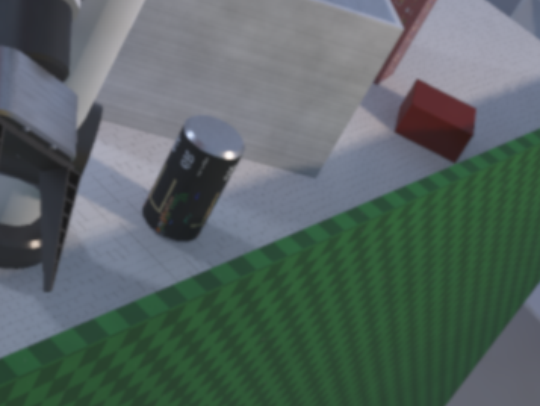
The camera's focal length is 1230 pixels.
Operator: The box seen at [436, 120] is how far from the camera?
Robot: 1.64 m.
Operator: So how far away from us is the can seen at [192, 178] in this picture?
Robot: 1.21 m.
Operator: Depth of pixel [186, 161] from the viewer?
Robot: 1.21 m.
Operator: Pixel [167, 97]: more than 2 m from the lens or not?
Robot: No.
